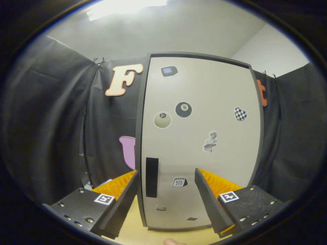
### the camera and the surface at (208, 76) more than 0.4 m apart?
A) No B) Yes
A) No

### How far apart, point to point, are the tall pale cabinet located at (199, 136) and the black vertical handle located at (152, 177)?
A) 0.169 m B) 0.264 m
A) 0.169 m

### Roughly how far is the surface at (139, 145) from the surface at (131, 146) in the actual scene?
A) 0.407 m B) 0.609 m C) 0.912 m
A) 0.407 m

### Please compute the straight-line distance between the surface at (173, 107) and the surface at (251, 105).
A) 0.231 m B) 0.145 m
A) 0.231 m

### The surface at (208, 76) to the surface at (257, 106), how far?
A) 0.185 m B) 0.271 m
A) 0.185 m

